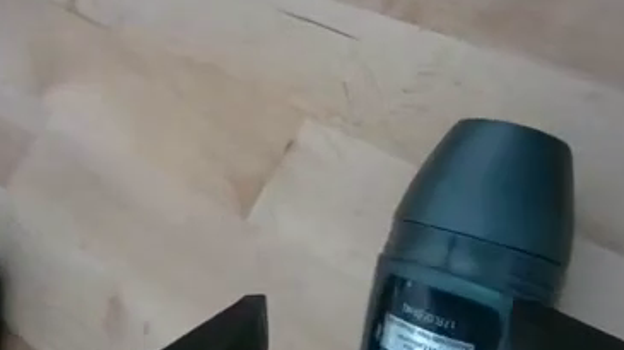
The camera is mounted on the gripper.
line length the surface at (578, 301) to the grey tube near (459, 321) (centimetres) = 4.7
estimated 3D distance, the surface at (436, 234) to the surface at (229, 58) (centimetres) = 13.0
camera depth of the grey tube near (459, 321) (centimetres) = 11.9
spatial distance the surface at (262, 87) to the surface at (544, 313) (centimetres) = 14.6
the surface at (229, 58) distance to camera (centimetres) = 22.6
farther object (the surface at (262, 87) | the surface at (578, 301)) = surface at (262, 87)
